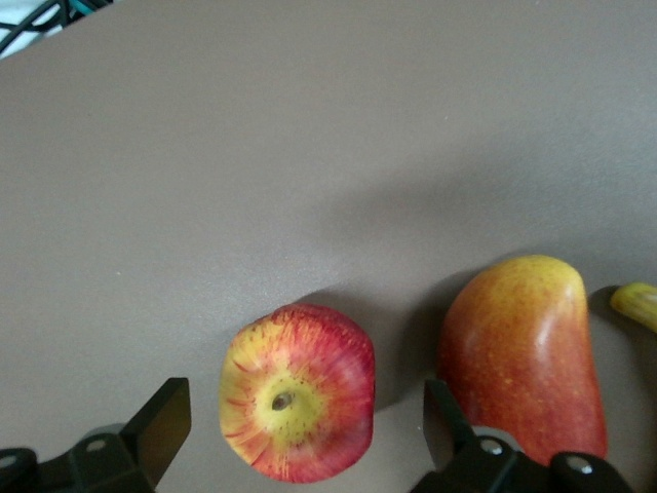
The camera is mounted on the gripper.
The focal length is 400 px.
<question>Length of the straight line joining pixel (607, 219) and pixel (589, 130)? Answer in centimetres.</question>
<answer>It's about 4.5cm.</answer>
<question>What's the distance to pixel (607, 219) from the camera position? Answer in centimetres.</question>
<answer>Approximately 19.6cm.</answer>
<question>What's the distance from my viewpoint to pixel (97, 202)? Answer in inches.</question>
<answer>9.1in, roughly.</answer>
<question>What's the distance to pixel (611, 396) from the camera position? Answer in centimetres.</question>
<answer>Approximately 19.5cm.</answer>
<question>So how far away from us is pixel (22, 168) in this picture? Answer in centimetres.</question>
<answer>23.7cm.</answer>
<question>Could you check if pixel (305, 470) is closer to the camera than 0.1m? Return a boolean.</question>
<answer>False</answer>
